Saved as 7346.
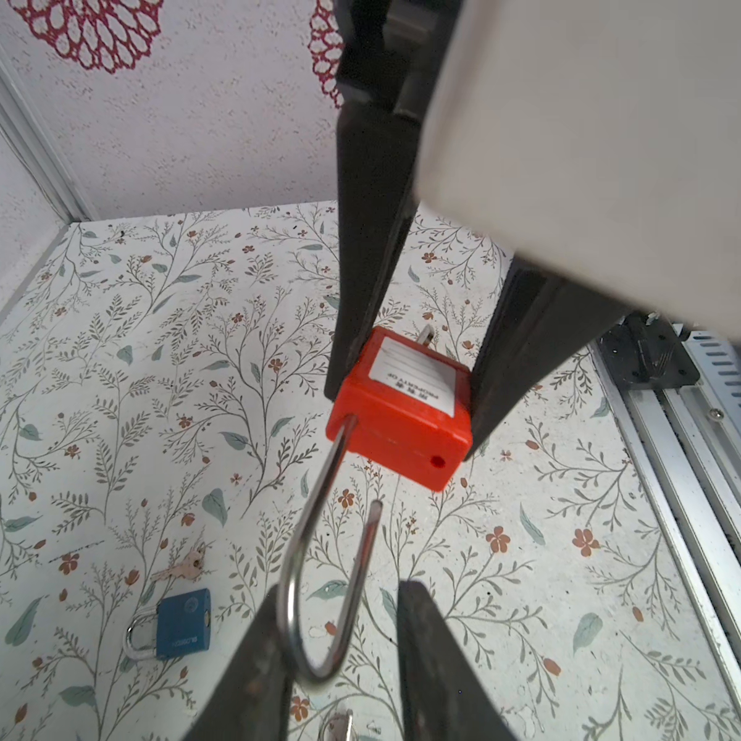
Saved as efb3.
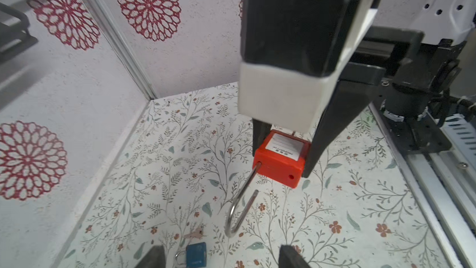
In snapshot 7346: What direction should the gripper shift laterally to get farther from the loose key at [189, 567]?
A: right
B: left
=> A
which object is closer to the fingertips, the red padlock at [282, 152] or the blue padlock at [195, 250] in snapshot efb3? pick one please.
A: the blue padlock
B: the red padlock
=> B
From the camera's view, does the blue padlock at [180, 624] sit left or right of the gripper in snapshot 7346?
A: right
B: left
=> B
